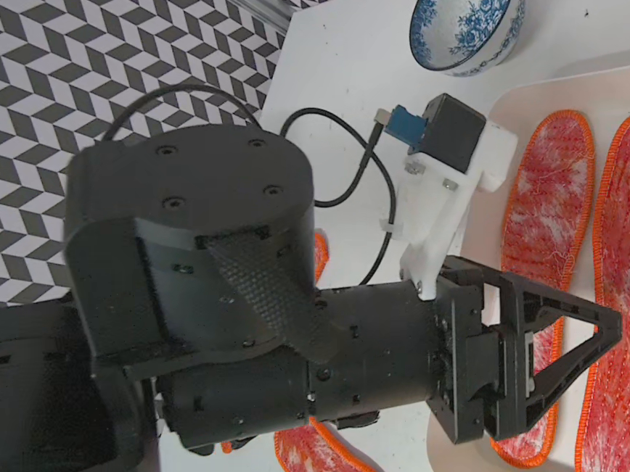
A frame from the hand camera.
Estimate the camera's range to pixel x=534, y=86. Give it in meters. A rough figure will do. 0.33 m.
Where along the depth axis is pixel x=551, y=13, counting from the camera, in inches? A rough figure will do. 15 in.
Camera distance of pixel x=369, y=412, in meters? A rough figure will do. 0.23 m.
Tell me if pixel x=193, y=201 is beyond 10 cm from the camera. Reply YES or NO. YES.
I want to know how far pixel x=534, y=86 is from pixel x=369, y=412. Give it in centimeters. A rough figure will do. 24 cm.
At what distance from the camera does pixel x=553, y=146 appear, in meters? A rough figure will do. 0.33 m.
